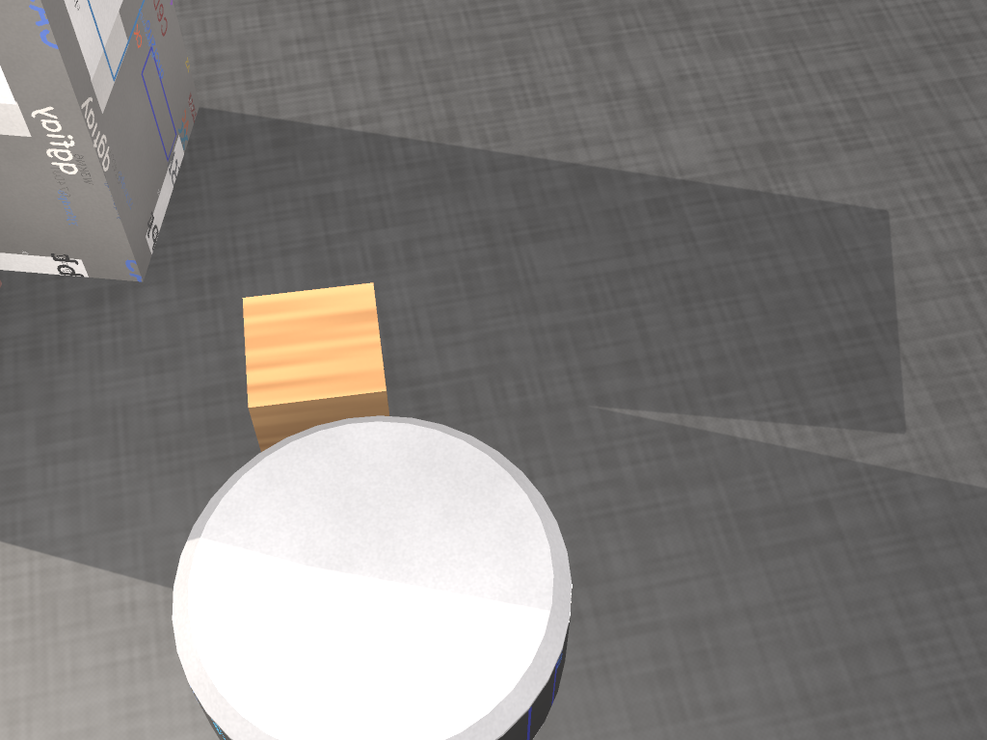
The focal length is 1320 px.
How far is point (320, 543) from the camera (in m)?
0.282
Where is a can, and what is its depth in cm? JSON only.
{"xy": [375, 591], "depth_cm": 27.6}
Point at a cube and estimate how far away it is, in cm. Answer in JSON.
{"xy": [312, 359], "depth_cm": 31.2}
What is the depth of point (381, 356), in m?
0.312
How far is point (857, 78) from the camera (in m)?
0.409
